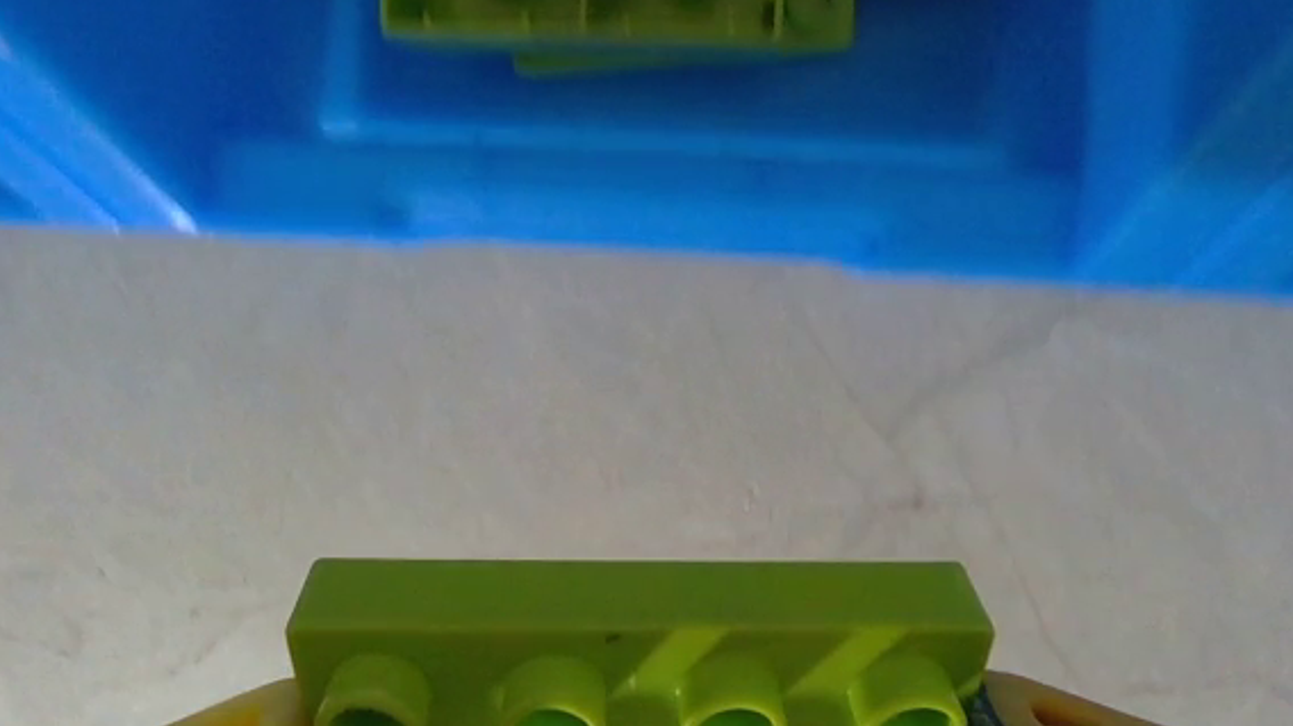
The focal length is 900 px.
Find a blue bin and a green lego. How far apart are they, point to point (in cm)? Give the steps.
Blue bin: at (153, 53), depth ≈ 12.0 cm
Green lego: at (554, 711), depth ≈ 8.4 cm
Offset across the image ≈ 9.6 cm
Depth offset = 12.0 - 8.4 = 3.6 cm
Straight-line distance = sqrt(offset across the image^2 + depth offset^2) = sqrt(9.6^2 + 3.6^2) = 10.3 cm
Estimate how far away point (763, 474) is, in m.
0.194
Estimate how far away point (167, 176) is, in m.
0.125
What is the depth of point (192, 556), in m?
0.214
